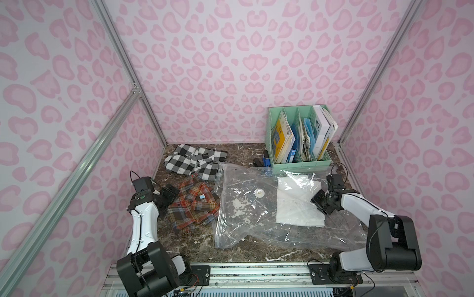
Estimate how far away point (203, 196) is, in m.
0.951
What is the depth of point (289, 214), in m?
0.895
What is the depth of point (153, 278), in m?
0.422
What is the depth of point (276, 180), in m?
1.036
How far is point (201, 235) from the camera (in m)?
0.858
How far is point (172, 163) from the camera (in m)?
1.088
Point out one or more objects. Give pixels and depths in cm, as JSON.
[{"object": "white book", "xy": [321, 140], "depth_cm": 101.1}, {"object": "yellow book", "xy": [283, 138], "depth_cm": 95.6}, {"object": "green desk file organizer", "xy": [295, 136], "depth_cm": 90.3}, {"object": "blue folder", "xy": [309, 130], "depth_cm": 94.6}]
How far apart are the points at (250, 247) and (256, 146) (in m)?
0.615
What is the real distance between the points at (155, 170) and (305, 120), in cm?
93.4
